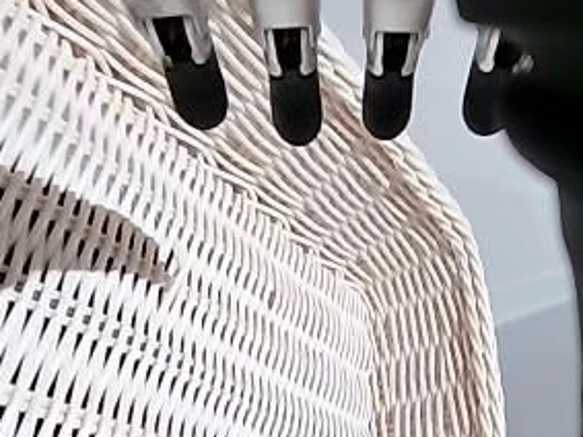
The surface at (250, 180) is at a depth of 26.6 cm.
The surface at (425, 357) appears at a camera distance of 30.0 cm.
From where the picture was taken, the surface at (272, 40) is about 13.4 cm away.
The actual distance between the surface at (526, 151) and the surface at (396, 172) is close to 21.0 cm.
